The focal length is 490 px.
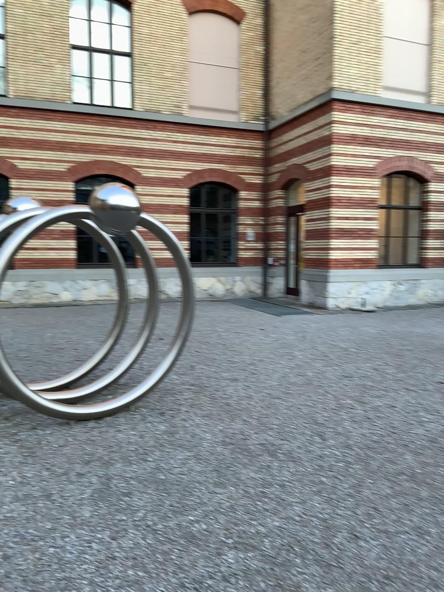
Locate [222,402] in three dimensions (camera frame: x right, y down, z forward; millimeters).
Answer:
(9, 1131, 4930)

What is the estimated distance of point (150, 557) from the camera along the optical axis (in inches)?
101

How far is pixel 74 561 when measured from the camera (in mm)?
2518

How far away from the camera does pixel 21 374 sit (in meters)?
4.96

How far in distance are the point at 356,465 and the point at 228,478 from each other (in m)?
0.97

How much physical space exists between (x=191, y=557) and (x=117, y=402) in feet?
7.90

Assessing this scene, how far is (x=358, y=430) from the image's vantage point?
428 centimetres

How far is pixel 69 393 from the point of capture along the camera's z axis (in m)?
4.83

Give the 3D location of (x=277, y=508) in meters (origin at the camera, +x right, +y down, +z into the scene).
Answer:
(0.35, 1.35, 3.03)

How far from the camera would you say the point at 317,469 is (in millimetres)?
3562

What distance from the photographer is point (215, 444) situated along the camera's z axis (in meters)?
3.98

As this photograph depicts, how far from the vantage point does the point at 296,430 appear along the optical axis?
428 centimetres

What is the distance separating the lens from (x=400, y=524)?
2.88 metres

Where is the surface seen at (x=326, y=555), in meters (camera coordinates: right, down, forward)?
(0.55, 1.40, 2.60)

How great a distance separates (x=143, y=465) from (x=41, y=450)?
2.79ft
